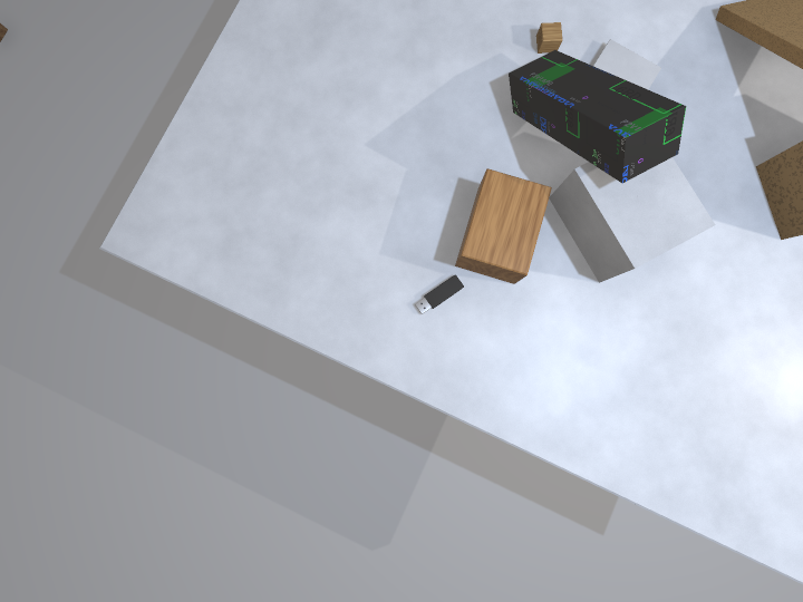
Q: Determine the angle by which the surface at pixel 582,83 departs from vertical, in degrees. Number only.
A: 53
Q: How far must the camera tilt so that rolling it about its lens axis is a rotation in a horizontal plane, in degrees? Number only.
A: 7
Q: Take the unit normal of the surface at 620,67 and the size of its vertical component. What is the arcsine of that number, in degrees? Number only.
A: 90
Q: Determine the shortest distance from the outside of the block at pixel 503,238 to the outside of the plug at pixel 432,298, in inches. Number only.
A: 0.4
